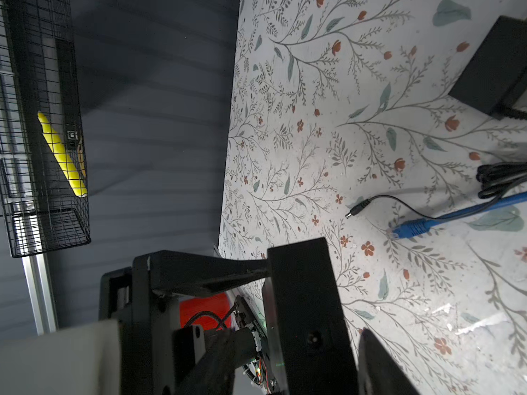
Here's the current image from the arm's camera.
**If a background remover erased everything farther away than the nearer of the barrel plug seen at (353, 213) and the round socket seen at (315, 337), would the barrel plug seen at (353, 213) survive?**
No

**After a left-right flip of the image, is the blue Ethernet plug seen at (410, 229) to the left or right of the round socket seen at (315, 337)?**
Left

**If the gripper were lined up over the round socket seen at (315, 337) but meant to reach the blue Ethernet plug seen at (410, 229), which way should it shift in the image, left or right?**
Right

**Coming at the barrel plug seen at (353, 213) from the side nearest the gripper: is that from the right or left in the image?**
Left

